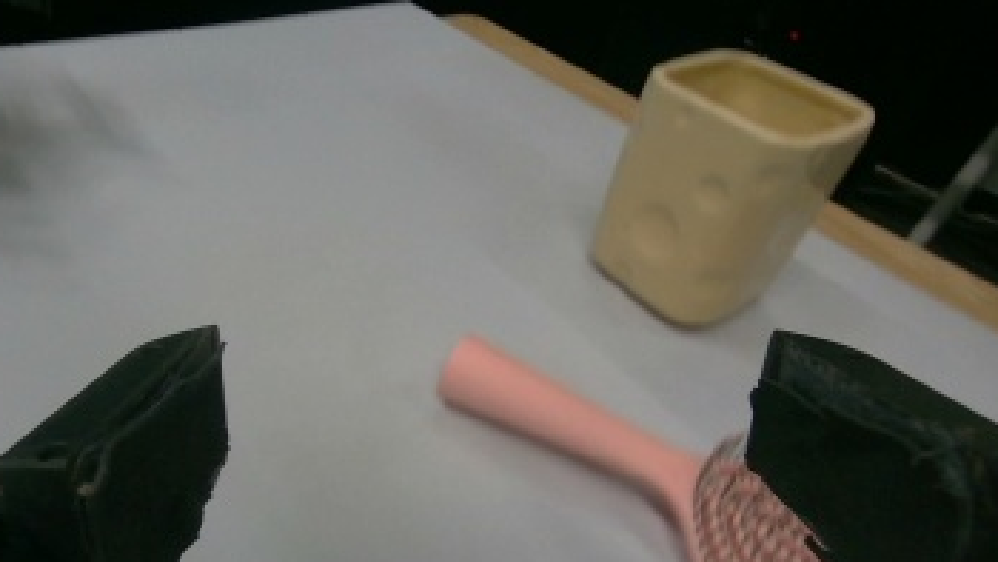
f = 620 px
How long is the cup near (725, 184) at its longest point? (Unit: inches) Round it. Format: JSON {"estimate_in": 5}
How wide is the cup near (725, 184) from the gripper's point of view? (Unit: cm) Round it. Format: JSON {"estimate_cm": 10}
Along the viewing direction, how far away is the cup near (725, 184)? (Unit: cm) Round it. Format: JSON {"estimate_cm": 27}
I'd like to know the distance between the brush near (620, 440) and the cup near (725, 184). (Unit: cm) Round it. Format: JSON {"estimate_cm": 12}
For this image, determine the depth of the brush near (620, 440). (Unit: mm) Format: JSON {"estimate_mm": 242}
